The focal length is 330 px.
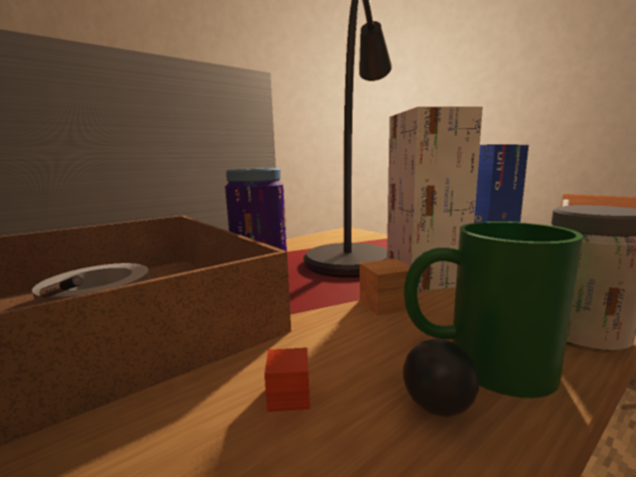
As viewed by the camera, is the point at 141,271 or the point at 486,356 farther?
the point at 141,271

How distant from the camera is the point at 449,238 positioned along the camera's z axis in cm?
36.9

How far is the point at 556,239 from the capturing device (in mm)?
224

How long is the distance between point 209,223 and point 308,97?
1.946m

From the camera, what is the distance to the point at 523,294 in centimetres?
19.2

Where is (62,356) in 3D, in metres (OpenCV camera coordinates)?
(-0.151, 0.069, 0.193)

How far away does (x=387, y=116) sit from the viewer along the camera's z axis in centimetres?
248.8

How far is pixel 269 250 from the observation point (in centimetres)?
29.6

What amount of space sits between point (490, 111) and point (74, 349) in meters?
2.790

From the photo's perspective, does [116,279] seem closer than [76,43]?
Yes

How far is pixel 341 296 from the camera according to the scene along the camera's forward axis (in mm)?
371

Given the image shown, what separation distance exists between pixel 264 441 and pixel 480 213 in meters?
0.348

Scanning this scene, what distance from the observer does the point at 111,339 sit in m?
0.208

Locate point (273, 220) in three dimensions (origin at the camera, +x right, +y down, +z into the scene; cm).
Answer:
(-5.3, -2.2, 39.4)

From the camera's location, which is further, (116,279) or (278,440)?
(116,279)

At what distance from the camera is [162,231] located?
1.617 ft

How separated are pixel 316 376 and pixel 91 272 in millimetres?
334
